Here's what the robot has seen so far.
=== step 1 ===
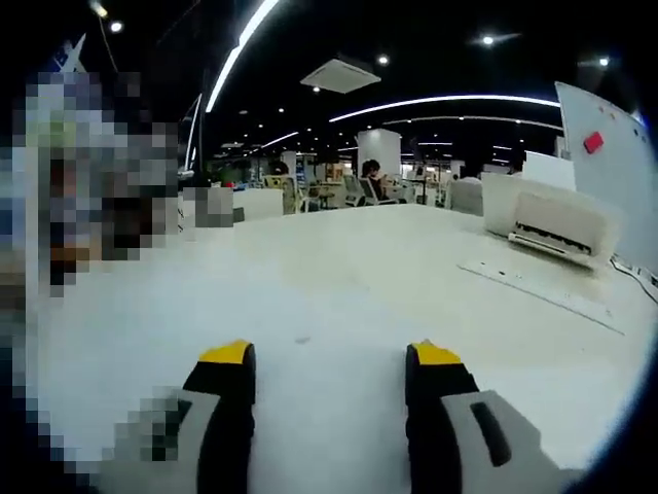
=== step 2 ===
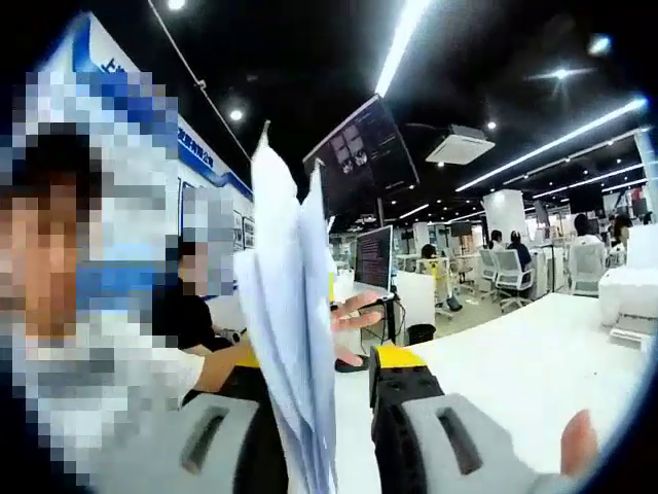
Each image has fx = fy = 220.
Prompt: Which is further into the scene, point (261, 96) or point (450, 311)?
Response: Point (450, 311)

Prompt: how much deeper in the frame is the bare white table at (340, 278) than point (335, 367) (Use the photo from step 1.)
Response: Approx. 110 millimetres

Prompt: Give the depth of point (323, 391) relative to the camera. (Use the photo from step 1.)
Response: Approx. 92 millimetres

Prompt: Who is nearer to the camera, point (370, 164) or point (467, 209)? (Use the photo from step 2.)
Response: Point (370, 164)

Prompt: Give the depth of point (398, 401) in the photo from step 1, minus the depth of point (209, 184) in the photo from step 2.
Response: -2176 millimetres

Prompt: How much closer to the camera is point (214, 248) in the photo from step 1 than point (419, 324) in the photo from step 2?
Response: 1614 millimetres

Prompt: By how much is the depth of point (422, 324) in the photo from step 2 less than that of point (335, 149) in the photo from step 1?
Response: 3170 millimetres

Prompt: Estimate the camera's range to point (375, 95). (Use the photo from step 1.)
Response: Approx. 3569 millimetres

